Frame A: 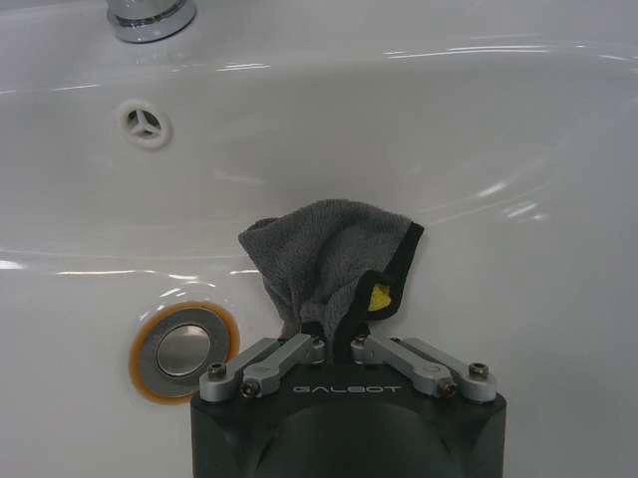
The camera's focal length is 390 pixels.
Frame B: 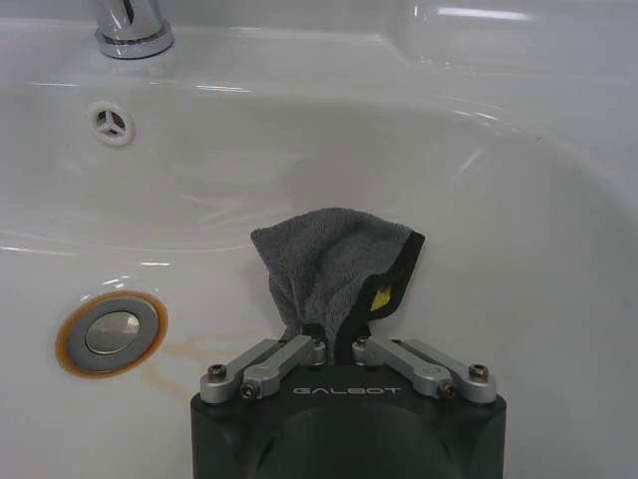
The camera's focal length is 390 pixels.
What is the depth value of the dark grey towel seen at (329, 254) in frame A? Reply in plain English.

Its depth is about 8.3 in.

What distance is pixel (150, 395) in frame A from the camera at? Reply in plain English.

The camera is 8.8 in from pixel (150, 395) in frame A.

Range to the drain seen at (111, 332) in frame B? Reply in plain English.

I'd estimate 10.1 in.

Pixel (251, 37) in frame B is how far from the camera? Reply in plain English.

The depth is 10.8 in.

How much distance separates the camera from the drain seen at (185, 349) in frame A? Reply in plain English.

Its depth is about 9.3 in.

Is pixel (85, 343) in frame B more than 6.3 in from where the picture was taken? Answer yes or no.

Yes

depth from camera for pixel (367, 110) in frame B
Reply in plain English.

The camera is 9.1 in from pixel (367, 110) in frame B.

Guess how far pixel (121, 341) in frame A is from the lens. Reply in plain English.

Depth: 9.5 in.

